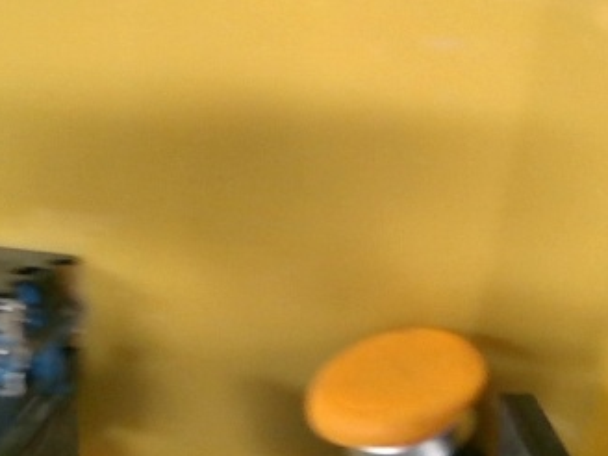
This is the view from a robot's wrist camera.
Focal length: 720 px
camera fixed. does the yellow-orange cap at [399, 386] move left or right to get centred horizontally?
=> left
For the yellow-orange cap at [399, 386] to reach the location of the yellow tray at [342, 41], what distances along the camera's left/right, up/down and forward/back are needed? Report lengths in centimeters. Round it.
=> left by 1 cm, up by 7 cm, forward by 1 cm
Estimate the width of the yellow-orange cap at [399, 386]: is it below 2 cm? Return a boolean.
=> false
